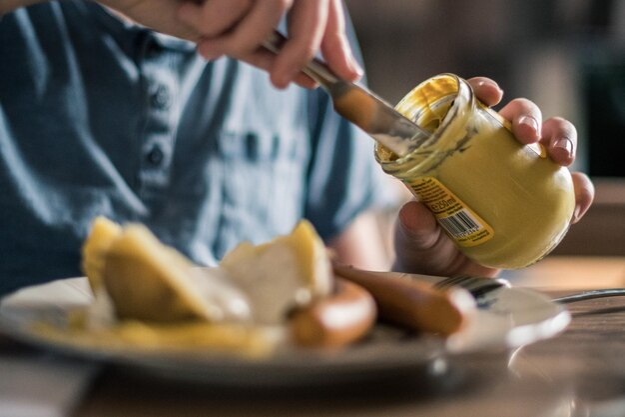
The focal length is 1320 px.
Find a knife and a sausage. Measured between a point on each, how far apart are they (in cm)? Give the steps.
Knife: pixel (360, 105), depth ≈ 69.9 cm
Sausage: pixel (412, 300), depth ≈ 58.5 cm
Offset across the image ≈ 9.7 cm
Depth offset = 69.9 − 58.5 = 11.4 cm
Straight-line distance = √(offset across the image² + depth offset²) = √(9.7² + 11.4²) = 15.0 cm
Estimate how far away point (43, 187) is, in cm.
93.4
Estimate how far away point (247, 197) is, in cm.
100.8
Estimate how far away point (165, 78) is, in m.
0.972
